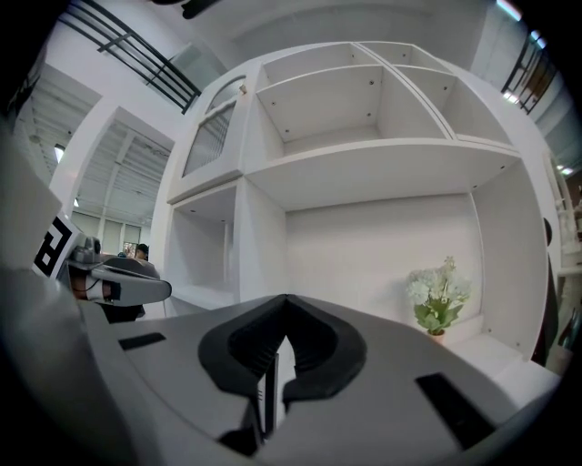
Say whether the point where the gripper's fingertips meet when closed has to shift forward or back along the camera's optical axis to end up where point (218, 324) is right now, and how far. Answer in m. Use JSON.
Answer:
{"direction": "back", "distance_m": 0.050}

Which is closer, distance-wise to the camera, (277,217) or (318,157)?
(318,157)

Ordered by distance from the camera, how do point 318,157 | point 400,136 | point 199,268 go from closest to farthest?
point 318,157 → point 400,136 → point 199,268

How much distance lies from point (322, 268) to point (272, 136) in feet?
1.54

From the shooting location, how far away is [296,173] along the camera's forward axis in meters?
0.26

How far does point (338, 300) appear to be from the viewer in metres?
0.38

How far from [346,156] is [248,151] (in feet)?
0.66

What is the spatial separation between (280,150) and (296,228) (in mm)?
309

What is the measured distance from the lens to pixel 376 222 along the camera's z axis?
1.261ft

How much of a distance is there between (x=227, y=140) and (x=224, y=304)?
0.36 m

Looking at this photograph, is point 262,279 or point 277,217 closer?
point 262,279

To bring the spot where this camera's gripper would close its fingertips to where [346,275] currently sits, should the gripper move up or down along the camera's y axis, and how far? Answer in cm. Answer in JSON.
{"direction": "down", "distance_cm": 8.5}

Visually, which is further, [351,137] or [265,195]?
[351,137]

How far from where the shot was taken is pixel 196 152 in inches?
13.39

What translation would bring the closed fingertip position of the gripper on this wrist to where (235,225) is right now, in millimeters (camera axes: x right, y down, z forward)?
(-90, -61, 129)

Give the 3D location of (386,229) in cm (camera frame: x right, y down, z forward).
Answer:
(29.7, 0.0, 36.9)

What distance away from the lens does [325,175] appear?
26.5 cm

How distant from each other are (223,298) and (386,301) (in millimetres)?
441

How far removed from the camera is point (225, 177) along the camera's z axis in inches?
10.16

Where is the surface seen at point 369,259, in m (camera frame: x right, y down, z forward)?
(0.240, 0.090, 0.373)

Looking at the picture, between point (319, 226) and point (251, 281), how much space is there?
284mm

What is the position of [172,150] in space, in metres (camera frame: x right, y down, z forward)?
(-1.342, -0.907, 1.157)

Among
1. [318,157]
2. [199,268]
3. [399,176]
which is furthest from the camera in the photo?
[199,268]

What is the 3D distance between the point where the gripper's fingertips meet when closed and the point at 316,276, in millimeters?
337

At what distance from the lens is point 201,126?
0.38m

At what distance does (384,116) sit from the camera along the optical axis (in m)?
0.33

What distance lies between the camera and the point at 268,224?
1.113ft
